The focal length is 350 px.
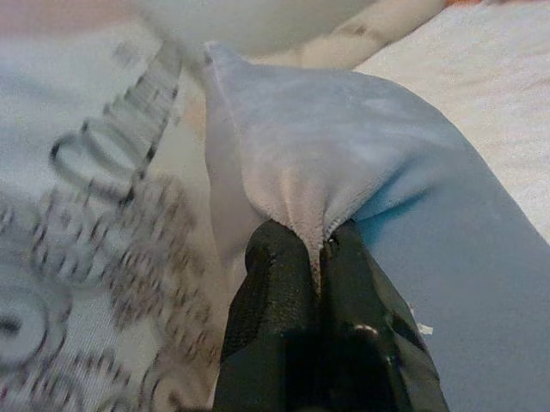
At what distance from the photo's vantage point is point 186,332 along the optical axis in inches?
7.67

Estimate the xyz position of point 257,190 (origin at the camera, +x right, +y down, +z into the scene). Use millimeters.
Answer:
(-7, -5, 100)

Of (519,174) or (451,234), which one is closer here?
(451,234)

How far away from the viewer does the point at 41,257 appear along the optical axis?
15.4 centimetres

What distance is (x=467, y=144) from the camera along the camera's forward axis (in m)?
0.175

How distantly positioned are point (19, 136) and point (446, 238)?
220mm

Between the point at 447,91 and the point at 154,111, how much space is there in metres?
0.540

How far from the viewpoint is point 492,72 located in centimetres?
63.1

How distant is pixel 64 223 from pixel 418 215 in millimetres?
166

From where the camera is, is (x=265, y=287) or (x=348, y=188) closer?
(x=265, y=287)

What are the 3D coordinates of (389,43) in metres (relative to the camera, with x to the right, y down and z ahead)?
(0.296, -0.446, 0.945)

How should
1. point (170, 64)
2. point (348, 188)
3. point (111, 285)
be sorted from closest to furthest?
point (348, 188)
point (111, 285)
point (170, 64)

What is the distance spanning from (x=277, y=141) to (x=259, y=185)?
0.086 feet

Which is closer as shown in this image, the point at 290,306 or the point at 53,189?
the point at 290,306

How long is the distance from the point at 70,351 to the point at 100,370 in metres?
0.015

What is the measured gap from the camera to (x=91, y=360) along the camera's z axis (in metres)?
0.142

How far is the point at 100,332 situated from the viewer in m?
0.153

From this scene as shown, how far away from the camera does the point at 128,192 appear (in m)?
0.236

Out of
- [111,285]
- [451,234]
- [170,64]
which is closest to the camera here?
[451,234]

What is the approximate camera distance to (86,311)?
0.154m

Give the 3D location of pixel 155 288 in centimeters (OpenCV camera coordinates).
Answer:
(-7.1, 4.6, 19.7)

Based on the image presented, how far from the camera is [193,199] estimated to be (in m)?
0.308

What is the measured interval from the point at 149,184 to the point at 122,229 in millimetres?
65
